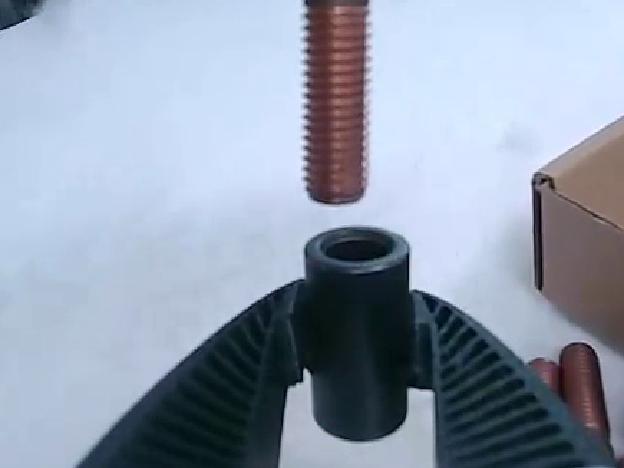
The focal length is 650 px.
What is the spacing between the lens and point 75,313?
0.254m

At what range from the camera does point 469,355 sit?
10.8cm

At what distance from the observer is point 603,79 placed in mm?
302

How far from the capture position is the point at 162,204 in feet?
0.991

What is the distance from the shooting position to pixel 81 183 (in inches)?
13.27

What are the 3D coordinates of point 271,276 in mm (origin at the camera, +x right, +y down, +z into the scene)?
(-15, 16, 245)

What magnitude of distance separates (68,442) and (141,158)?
17.3 centimetres

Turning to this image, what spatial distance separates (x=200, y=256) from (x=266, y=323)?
149 millimetres

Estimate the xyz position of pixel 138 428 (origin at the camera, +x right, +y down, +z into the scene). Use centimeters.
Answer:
(-2.4, 2.8, 9.6)

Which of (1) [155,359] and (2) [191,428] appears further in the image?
(1) [155,359]

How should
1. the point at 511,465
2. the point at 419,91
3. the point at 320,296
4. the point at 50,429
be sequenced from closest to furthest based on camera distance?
the point at 511,465, the point at 320,296, the point at 50,429, the point at 419,91

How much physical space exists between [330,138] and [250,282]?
150mm

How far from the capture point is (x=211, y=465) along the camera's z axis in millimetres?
91

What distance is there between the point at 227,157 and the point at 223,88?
8.7 centimetres

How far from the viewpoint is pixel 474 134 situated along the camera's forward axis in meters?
0.286

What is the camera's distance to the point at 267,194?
0.955 feet

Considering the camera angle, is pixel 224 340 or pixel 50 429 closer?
pixel 224 340
